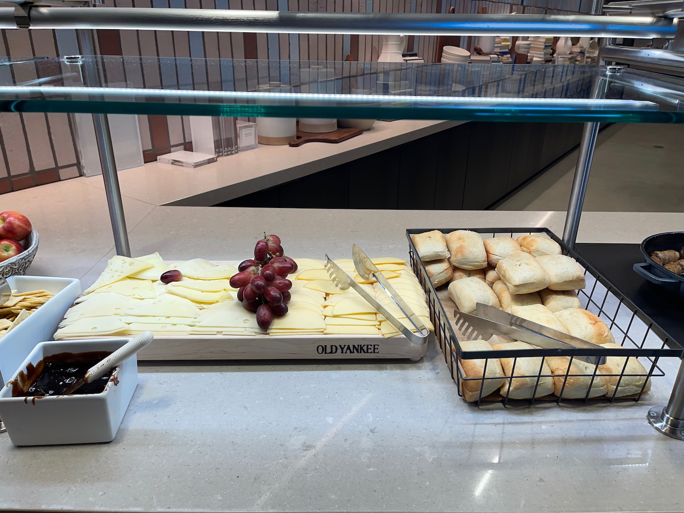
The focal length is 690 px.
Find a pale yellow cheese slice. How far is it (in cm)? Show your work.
Position in the image: (158, 319)
Endpoints: (121, 318), (195, 321)
Size in the image = √((195 − 121)² + (321 − 318)²) = 74 px
True size ≈ 10.6 cm
Depth = focal length × true size ÷ size in the image = 690 × 10.6 ÷ 74 = 98.8 cm
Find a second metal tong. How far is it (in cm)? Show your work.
Position in the image: (375, 303)
Endpoints: (325, 262), (426, 339)
Size in the image = √((426 − 325)² + (339 − 262)²) = 127 px
True size ≈ 18.5 cm
Depth = focal length × true size ÷ size in the image = 690 × 18.5 ÷ 127 = 100.5 cm
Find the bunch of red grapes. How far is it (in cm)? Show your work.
Position in the image: (265, 280)
Endpoints: (260, 327), (270, 235)
Size in the image = √((270 − 260)² + (327 − 235)²) = 93 px
True size ≈ 13.4 cm
Depth = focal length × true size ÷ size in the image = 690 × 13.4 ÷ 93 = 99.4 cm
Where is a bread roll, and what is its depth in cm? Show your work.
Position in the image: (585, 325)
Endpoints: (556, 312), (614, 340)
Size in the image = √((614 − 556)² + (340 − 312)²) = 64 px
True size ≈ 9.0 cm
Depth = focal length × true size ÷ size in the image = 690 × 9.0 ÷ 64 = 97.0 cm
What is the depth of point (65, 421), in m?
0.83
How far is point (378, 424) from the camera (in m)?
0.89
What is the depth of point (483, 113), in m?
0.80
